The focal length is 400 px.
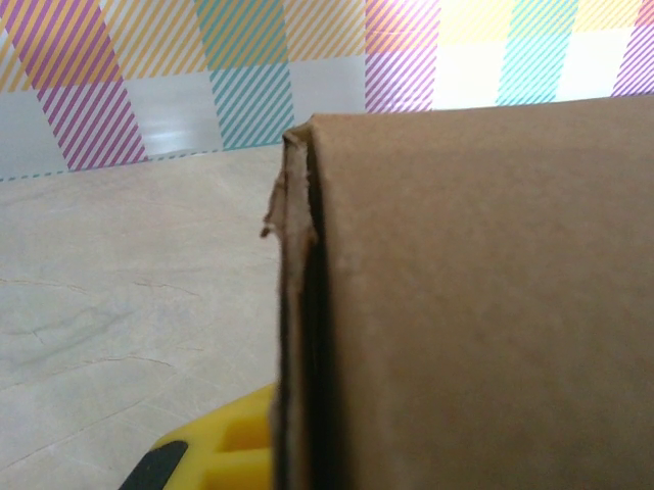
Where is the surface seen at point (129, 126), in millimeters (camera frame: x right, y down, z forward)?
(-212, -133, 441)

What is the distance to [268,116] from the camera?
1.530 feet

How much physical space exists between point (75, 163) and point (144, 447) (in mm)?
384

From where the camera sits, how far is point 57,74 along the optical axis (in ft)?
1.311

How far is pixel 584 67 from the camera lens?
515mm

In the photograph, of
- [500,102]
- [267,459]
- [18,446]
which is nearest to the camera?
[267,459]

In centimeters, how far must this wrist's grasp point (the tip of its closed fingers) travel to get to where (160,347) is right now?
16.3

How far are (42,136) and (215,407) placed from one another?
0.395m

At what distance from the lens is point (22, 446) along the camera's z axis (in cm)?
18.3

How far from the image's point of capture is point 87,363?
21.8 centimetres

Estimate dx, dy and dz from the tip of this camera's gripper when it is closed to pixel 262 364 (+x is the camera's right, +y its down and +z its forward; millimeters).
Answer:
(-32, 28, 120)

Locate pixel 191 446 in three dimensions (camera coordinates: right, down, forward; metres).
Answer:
(-0.020, 0.031, 0.062)

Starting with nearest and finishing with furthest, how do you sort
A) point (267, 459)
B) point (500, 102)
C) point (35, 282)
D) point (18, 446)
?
point (267, 459) → point (18, 446) → point (35, 282) → point (500, 102)

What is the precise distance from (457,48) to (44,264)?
47.3 cm

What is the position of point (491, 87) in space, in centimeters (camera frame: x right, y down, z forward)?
(21.4, -20.1, 50.2)

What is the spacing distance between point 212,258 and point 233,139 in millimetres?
228

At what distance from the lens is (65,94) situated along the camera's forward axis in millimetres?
411

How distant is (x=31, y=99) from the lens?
40.7cm

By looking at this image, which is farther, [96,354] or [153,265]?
[153,265]

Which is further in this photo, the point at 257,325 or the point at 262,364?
the point at 257,325

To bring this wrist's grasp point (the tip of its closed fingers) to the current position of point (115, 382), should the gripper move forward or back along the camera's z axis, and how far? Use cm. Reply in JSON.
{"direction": "forward", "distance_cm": 11.5}

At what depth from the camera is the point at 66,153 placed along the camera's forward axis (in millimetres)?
443

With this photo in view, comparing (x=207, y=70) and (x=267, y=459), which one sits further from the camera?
(x=207, y=70)

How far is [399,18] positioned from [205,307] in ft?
1.239

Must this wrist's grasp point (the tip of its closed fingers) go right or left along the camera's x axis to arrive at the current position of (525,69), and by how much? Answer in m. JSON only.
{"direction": "right", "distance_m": 0.256}

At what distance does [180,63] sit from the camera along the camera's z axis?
1.368 ft

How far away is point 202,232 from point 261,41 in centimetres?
23.2
